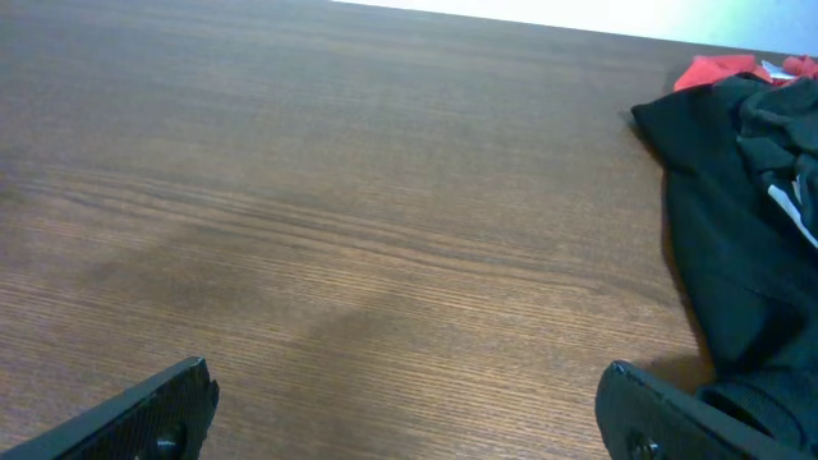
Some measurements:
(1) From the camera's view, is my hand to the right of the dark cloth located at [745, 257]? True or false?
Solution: False
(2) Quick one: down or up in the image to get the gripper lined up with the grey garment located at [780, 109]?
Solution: up
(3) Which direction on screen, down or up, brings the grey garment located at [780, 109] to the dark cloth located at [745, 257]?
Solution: down
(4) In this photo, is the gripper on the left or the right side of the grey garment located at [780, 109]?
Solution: left
